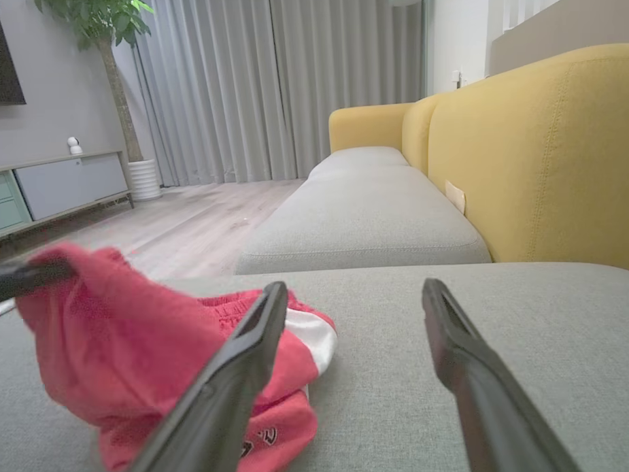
Which object, the grey fabric sofa seat seen at [526, 346] or the spot at [449, 154], has more distance to the camera?
Answer:
the spot at [449, 154]
Which object, the spot at [165, 326] or the spot at [557, 45], has more distance to the camera?
Answer:
the spot at [557, 45]
Which object, the spot at [171, 311] or the spot at [497, 310], has more distance to the camera?
Answer:
the spot at [497, 310]
Which object, the spot at [183, 56] or the spot at [318, 189], has more distance to the camera?
Answer:
the spot at [183, 56]
How much distance lies between the grey fabric sofa seat seen at [526, 346] and the spot at [449, 154], point to point?
Answer:
100.2cm
Give the 3D distance separating the spot at [557, 45] and the spot at [171, 311].
Answer:
132.2cm
